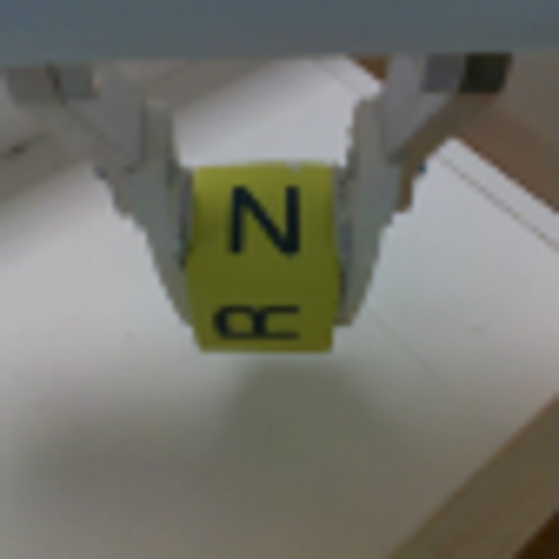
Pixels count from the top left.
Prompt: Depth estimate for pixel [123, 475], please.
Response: 0.213 metres

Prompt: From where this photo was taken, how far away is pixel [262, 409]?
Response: 0.225 metres

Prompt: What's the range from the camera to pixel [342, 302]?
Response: 0.196 metres

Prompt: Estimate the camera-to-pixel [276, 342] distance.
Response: 0.191 metres

